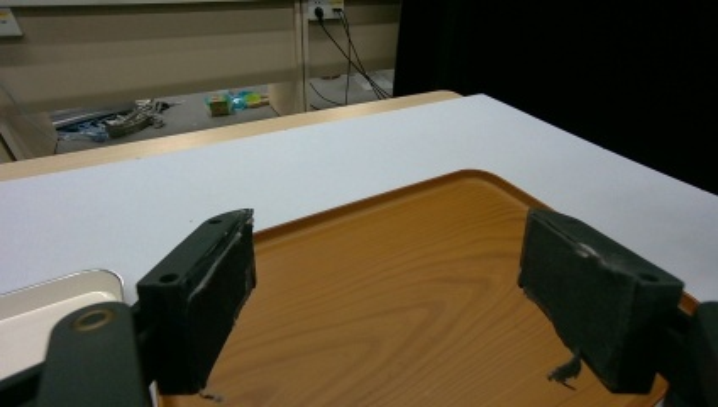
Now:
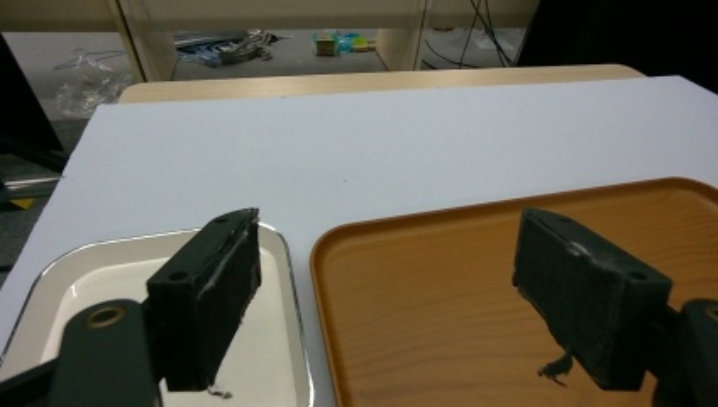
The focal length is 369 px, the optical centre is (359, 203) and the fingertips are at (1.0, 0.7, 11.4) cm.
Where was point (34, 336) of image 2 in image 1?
out of view
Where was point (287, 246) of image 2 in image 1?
[121, 284]
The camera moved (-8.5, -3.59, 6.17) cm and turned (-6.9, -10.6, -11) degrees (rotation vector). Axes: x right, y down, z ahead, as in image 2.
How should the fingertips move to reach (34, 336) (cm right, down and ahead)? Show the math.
In image 1: out of view, so can't triangulate
Estimated depth ≈ 21.8 cm
Right of the camera ≈ -19.4 cm
Down from the camera ≈ 7.9 cm
From the fingertips = (right, down, depth) − fingertips = (-19.4, 7.9, 21.8) − (1.0, 0.7, 11.4) = (-20.4, 7.2, 10.4) cm
If I closed now, would that point be between the fingertips? no
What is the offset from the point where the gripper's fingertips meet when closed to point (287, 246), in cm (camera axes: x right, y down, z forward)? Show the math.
In image 1: (121, 284)
Lens distortion: small
Without the rotation = (121, 284) rotated by (6.9, 10.6, 11) degrees = (204, 198)
Parallax in x = 204 − 287 = -83 px
Pixels from centre = 204 − 359 = -155 px
Depth = (focal length × move right − pixels from centre × move ahead) / parallax = (369 × (-8.5) − (-155) × 6.17) / (-83) = (-3136.5 − (-956.35)) / (-83) = -2180.15 / (-83) = 26.3 cm
Right of the camera = (x − centre x) × depth / focal length = (287 − 359) × 26.3 / 369 = -5.1 cm
Down from the camera = (y − centre y) × depth / focal length = (246 − 203) × 26.3 / 369 = 3.1 cm
From the fingertips = (right, down, depth) − fingertips = (-5.1, 3.1, 26.3) − (1.0, 0.7, 11.4) = (-6.1, 2.4, 14.9) cm
If I closed now, would that point be between the fingertips? no
